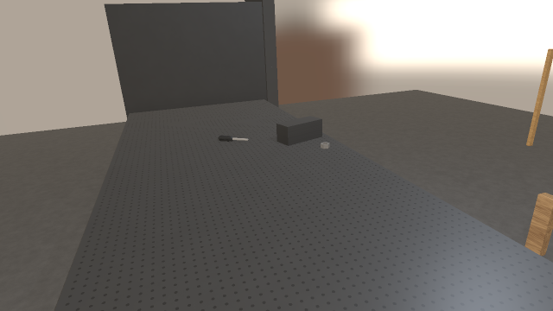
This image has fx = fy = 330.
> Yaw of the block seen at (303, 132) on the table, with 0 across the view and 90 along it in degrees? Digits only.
35
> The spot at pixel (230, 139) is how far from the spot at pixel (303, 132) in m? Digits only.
0.192
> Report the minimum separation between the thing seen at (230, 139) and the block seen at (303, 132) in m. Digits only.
0.074
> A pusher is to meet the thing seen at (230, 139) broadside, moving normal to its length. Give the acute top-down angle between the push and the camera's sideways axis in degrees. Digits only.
72
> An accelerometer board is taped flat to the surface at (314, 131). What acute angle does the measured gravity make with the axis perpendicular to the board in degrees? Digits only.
90
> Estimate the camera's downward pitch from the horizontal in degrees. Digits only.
20
